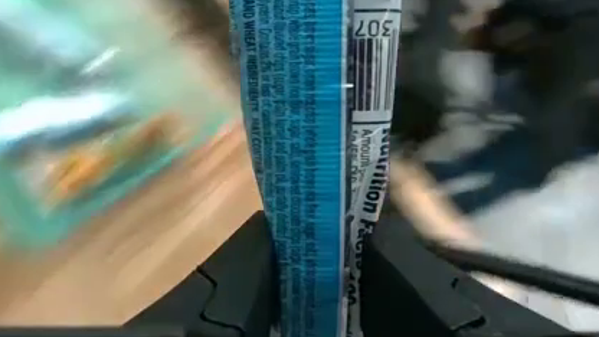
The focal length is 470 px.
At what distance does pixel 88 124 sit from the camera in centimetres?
35.7

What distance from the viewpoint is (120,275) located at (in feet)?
1.063

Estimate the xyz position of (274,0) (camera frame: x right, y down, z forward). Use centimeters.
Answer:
(-0.4, -2.7, 7.3)

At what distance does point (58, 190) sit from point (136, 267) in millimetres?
77

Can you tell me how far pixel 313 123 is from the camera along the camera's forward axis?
0.258ft

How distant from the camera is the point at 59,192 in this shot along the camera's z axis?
0.322 meters

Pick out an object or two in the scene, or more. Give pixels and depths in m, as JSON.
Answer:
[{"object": "blue granola bar", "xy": [310, 110], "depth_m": 0.078}]

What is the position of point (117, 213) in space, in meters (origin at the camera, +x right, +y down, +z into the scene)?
(-0.137, 0.034, 0.343)

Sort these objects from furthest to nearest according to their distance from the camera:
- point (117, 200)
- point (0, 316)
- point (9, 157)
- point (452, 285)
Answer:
point (117, 200)
point (9, 157)
point (0, 316)
point (452, 285)

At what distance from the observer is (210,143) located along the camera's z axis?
437mm

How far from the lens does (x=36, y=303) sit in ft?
0.923

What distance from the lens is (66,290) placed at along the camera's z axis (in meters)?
0.297

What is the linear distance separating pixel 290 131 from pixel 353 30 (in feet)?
0.064

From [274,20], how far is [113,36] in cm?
37.9

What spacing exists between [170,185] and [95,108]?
0.086 meters

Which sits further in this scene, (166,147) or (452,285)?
(166,147)

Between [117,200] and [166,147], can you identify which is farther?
[166,147]

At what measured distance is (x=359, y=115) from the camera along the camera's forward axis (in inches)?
3.16
